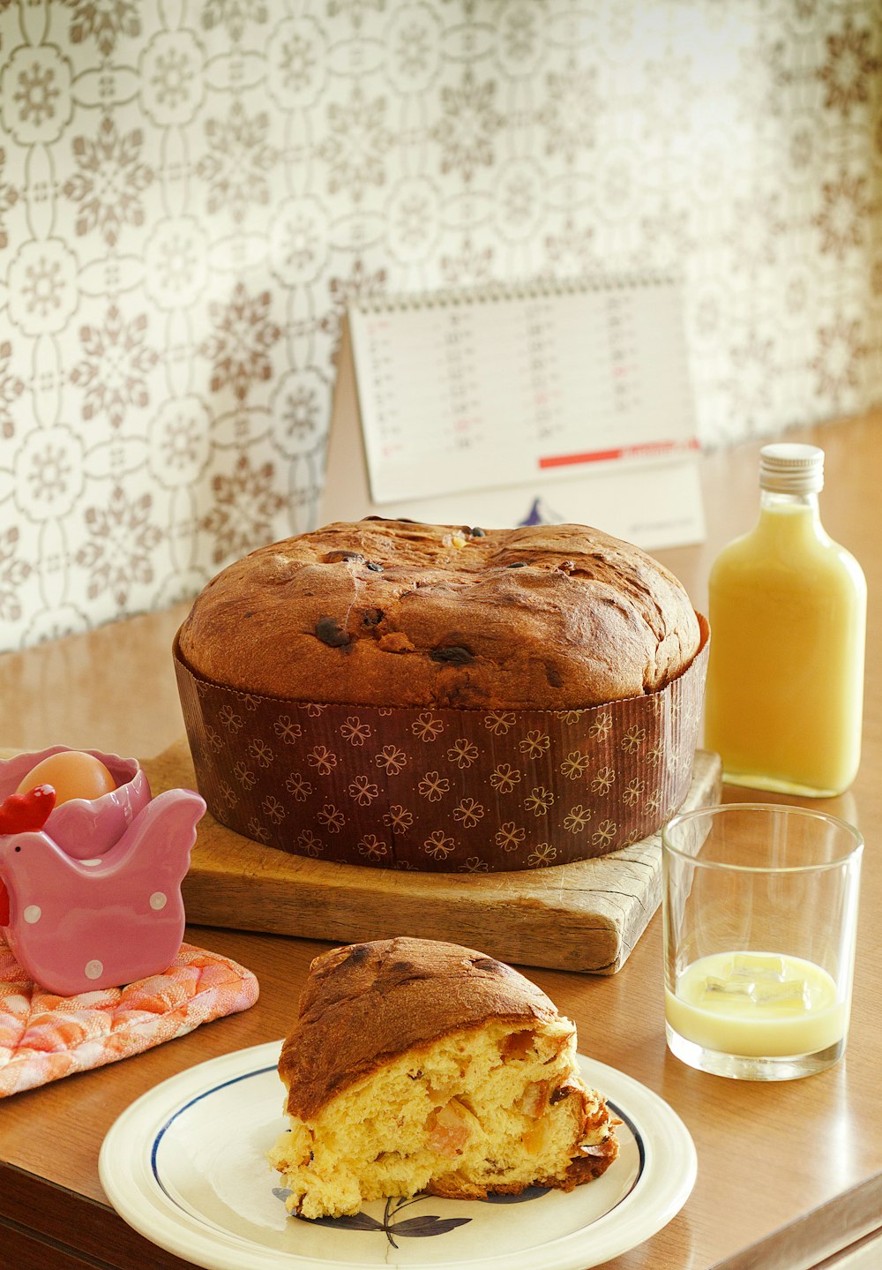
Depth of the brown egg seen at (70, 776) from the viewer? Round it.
Approximately 92 centimetres
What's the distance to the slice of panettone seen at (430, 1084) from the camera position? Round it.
Approximately 78 centimetres
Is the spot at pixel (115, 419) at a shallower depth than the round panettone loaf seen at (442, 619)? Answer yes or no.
No
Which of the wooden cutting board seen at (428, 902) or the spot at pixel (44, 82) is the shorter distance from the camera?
The wooden cutting board seen at (428, 902)
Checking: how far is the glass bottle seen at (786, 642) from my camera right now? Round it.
Approximately 106 centimetres
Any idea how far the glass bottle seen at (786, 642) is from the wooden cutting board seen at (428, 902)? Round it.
Approximately 23 centimetres
